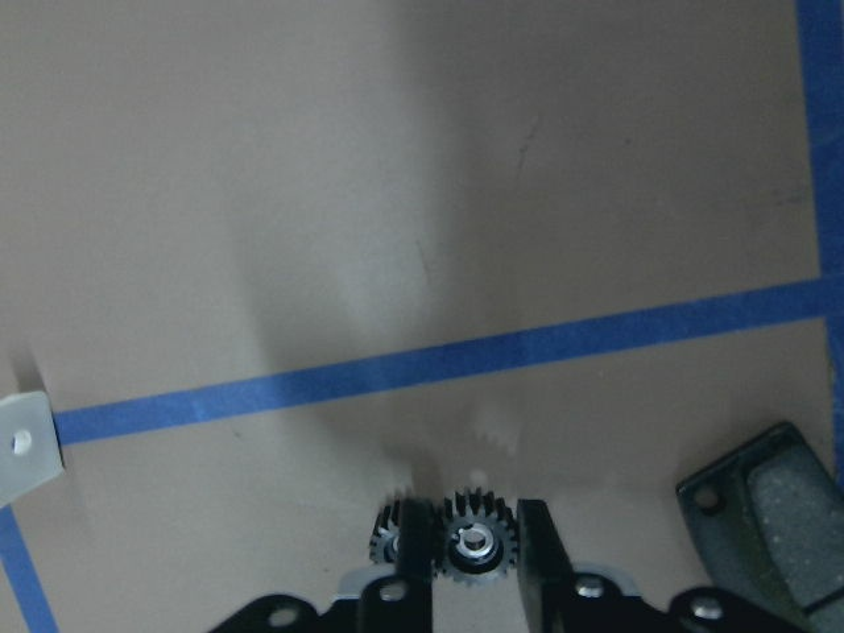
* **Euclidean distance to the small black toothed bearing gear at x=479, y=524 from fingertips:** 0.3 inches.
